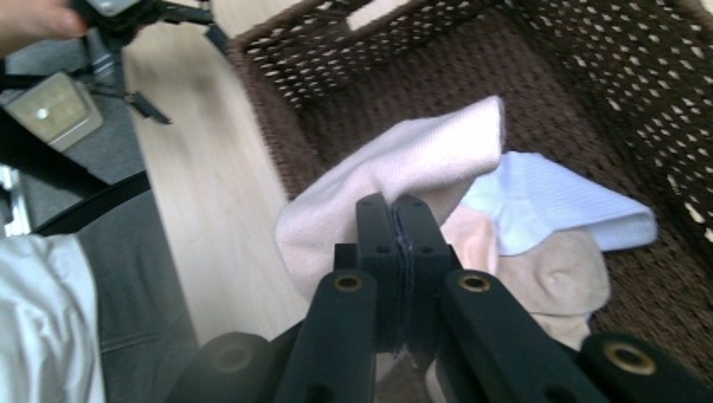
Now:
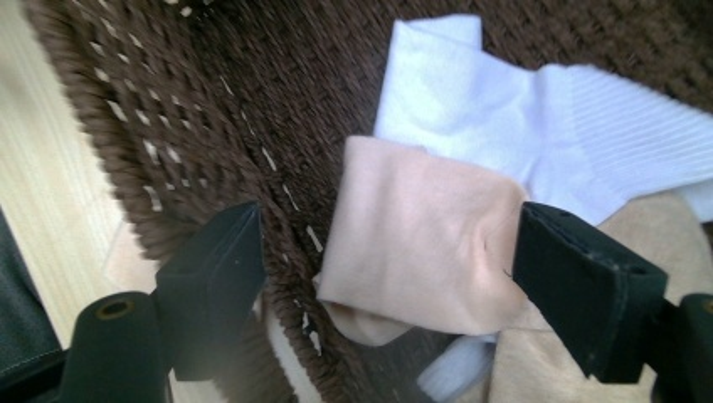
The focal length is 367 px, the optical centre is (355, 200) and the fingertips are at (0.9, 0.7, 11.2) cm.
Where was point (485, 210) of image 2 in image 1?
[470, 234]
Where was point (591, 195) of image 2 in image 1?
[533, 228]
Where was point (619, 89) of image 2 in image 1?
[551, 167]
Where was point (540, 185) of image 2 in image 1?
[504, 221]
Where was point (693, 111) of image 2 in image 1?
[590, 182]
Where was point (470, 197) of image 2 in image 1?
[460, 224]
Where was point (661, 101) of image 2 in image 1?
[573, 175]
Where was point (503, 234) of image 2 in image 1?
[481, 248]
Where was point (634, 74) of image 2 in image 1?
[566, 160]
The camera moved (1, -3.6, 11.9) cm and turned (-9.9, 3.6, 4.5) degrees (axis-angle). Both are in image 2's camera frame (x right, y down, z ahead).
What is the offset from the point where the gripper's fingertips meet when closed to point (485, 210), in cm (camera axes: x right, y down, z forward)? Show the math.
Same point in image 1: (470, 234)
Lens distortion: small
With the camera's turn undone = (470, 234) rotated by (9.9, -3.6, -4.5) degrees = (445, 162)
Disparity in y = 162 - 210 = -48 px
Pixels from centre = 162 - 200 = -38 px
Depth = (focal length * move down - pixels from centre * move ahead) / disparity = (367 * (-3.6) - (-38) * 11.9) / (-48) = (-1321.2 - (-452.2)) / (-48) = -869 / (-48) = 18.1 cm
Right of the camera = (x - centre x) * depth / focal length = (485 - 355) * 18.1 / 367 = 6.4 cm
Down from the camera = (y - centre y) * depth / focal length = (210 - 200) * 18.1 / 367 = 0.5 cm
Offset = (right, down, depth) - fingertips = (6.4, 0.5, 18.1) - (0.9, 0.7, 11.2) = (5.5, -0.2, 6.9) cm
Is that point where the fingertips would close? no
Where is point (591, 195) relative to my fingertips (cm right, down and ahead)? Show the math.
Same point in image 1: (533, 228)
Lens distortion: small
With the camera's turn undone = (533, 228) rotated by (9.9, -3.6, -4.5) degrees = (505, 152)
Disparity in x = 505 - 591 = -86 px
Pixels from centre = 505 - 355 = 150 px
Depth = (focal length * move right - pixels from centre * move ahead) / disparity = (367 * 1 - 150 * 11.9) / (-86) = (367 - 1785) / (-86) = -1418 / (-86) = 16.5 cm
Right of the camera = (x - centre x) * depth / focal length = (591 - 355) * 16.5 / 367 = 10.6 cm
Down from the camera = (y - centre y) * depth / focal length = (195 - 200) * 16.5 / 367 = -0.2 cm
Offset = (right, down, depth) - fingertips = (10.6, -0.2, 16.5) - (0.9, 0.7, 11.2) = (9.7, -0.9, 5.3) cm
Is that point where the fingertips would close? no
